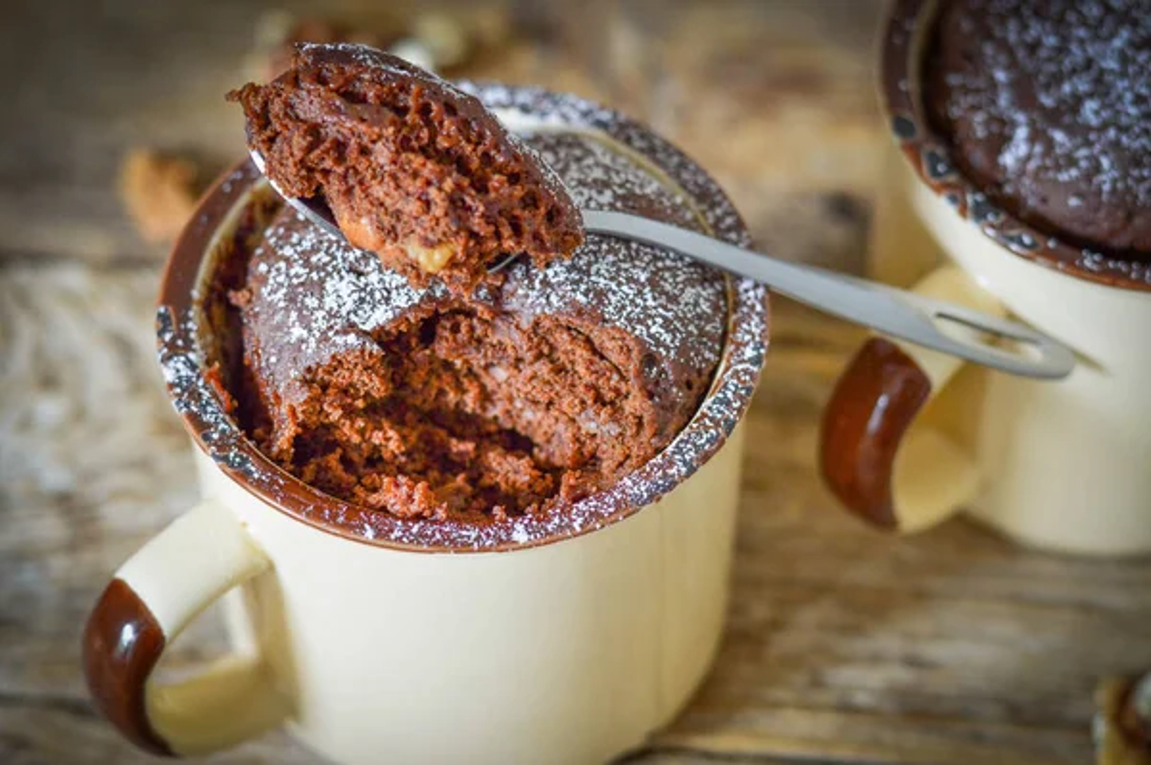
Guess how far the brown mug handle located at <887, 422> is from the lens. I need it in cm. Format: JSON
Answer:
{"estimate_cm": 34.8}
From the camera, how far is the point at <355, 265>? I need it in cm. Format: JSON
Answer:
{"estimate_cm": 32.2}
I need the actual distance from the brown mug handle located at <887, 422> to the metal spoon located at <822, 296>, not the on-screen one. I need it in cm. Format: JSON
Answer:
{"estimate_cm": 2.5}
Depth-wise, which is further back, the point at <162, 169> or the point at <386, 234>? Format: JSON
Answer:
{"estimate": "point at <162, 169>"}
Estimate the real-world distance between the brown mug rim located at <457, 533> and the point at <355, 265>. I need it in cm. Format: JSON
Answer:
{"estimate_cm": 4.3}
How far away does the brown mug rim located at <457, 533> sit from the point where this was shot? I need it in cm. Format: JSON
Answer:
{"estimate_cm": 30.7}
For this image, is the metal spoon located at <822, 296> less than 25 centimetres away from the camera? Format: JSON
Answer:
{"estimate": false}
